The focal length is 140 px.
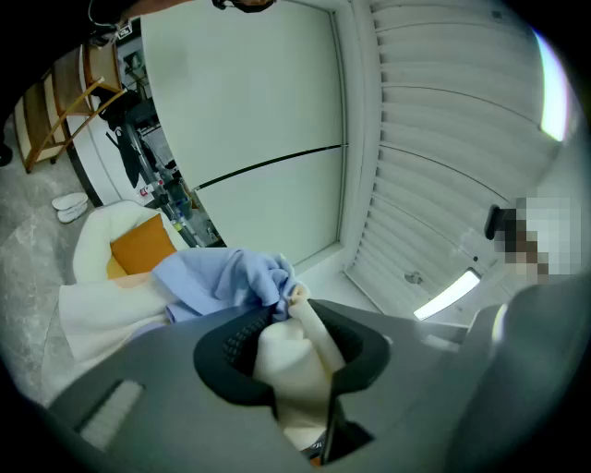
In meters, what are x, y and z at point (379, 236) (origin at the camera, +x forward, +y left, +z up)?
(2.004, -1.351, -0.031)

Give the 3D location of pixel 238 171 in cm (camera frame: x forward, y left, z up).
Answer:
(111.6, 48.8, 55.9)

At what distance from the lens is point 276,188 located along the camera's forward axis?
1397 mm

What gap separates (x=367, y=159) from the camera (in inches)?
58.23

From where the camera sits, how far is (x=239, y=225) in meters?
1.408

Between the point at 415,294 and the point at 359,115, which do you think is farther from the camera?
the point at 415,294

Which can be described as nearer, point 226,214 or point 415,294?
point 226,214

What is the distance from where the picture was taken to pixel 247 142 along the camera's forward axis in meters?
1.013

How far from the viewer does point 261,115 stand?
928mm

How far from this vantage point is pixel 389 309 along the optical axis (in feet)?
7.525

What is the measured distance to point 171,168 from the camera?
1.109m

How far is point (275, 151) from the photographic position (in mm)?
1175

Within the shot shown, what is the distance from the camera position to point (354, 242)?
2.419 metres

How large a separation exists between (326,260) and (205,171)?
6.934 feet

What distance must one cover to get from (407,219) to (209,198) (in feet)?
7.273

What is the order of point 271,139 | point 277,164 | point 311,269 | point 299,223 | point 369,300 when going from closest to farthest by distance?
point 271,139
point 277,164
point 299,223
point 311,269
point 369,300

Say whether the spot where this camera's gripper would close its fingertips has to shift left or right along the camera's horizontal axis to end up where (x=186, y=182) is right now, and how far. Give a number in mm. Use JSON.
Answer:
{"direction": "left", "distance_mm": 876}

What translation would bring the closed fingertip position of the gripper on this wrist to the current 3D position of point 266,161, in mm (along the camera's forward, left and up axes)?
(1077, 265, 734)

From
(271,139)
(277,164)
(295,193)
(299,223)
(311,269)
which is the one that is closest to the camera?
(271,139)

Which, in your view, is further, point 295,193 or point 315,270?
point 315,270

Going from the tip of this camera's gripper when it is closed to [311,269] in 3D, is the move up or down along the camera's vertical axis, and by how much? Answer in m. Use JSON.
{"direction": "down", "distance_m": 0.517}

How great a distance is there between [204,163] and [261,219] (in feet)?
2.577

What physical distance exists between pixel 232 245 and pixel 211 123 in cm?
118.2

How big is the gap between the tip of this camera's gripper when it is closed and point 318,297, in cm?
296.6

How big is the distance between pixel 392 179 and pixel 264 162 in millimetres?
1513

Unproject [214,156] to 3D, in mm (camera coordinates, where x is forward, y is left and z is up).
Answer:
(942, 636, 628)

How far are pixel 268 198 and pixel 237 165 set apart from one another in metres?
0.445
